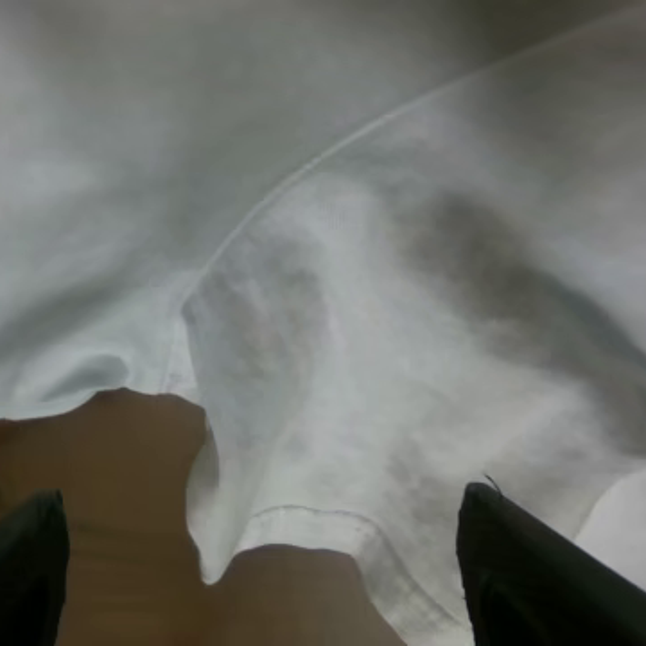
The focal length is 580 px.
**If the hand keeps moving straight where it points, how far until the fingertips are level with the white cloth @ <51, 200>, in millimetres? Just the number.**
57

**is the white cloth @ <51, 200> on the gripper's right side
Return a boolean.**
False

